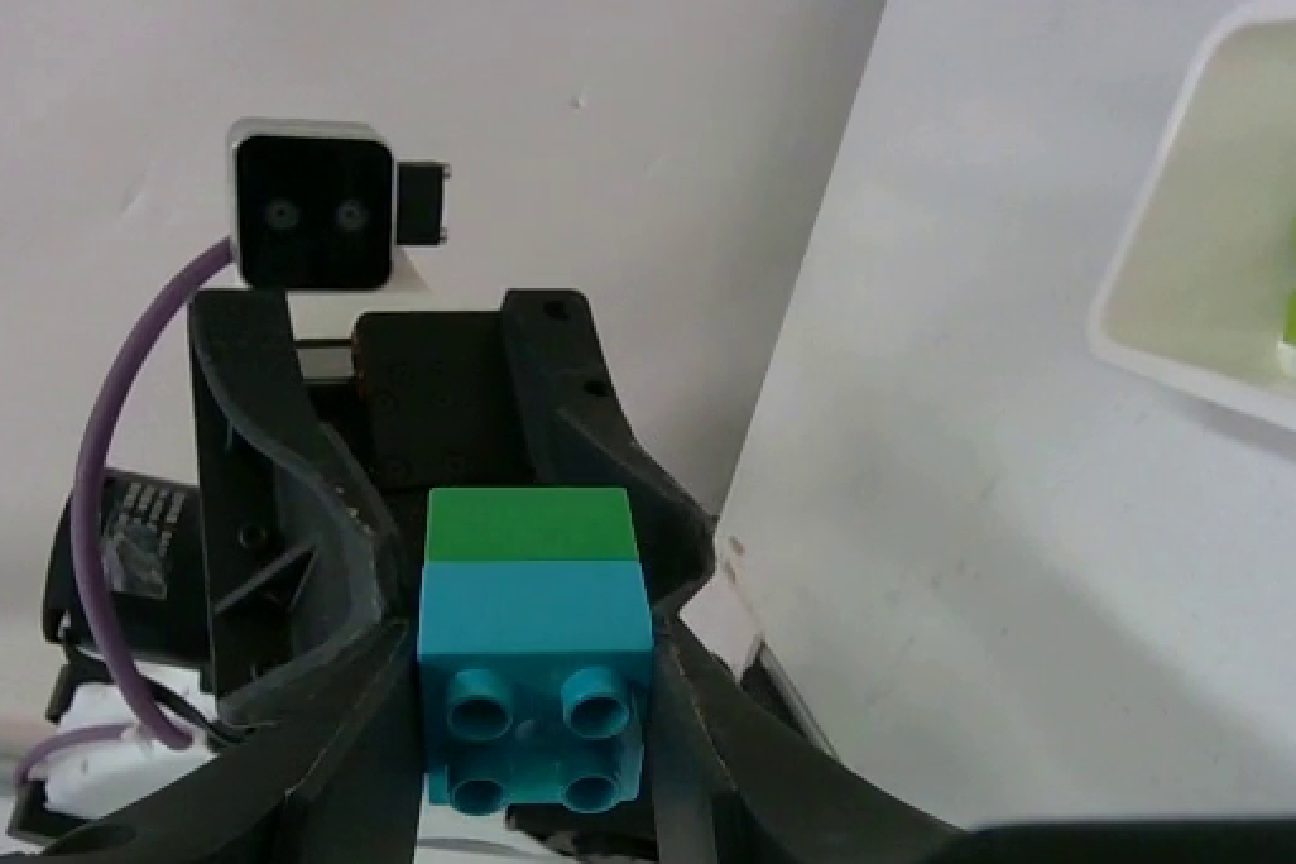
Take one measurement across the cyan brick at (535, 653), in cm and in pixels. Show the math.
Physical size ≈ 3.4 cm
Opposite edges: (535, 562), (535, 802)
Apparent size = 802 - 562 = 240 px
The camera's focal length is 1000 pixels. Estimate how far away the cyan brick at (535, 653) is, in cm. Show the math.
Depth = focal length × physical size / apparent size = 1000 × 3.4 / 240 = 14.2 cm
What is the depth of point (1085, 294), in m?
0.39
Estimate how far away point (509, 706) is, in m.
0.13
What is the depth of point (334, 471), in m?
0.18
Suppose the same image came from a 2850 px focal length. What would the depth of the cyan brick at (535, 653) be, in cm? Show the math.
Depth = focal length × physical size / apparent size = 2850 × 3.4 / 240 = 40.4 cm
